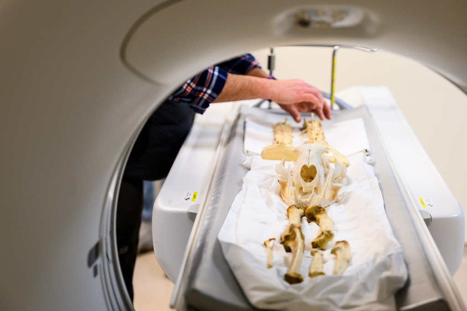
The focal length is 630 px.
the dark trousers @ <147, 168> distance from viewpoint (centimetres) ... 208
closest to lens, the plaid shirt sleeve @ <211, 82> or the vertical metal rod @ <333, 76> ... plaid shirt sleeve
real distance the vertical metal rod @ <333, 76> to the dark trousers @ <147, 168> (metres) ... 0.77
